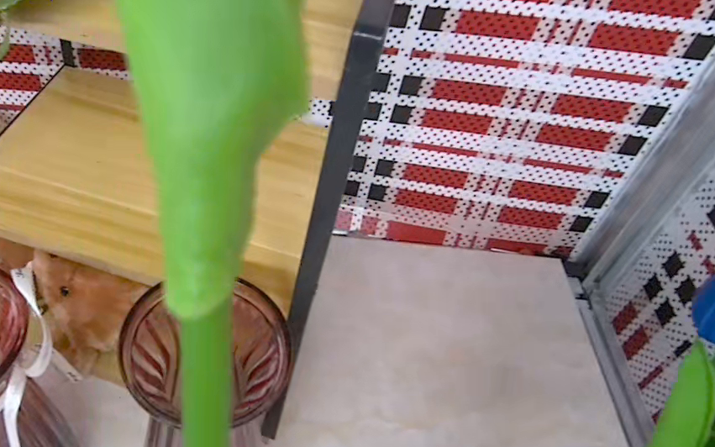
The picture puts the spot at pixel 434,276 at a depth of 676 mm.
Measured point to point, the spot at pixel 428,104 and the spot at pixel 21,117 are 400 mm apart.
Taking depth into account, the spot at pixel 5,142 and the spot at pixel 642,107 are 594 mm apart.
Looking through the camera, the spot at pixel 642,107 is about 639 mm away.
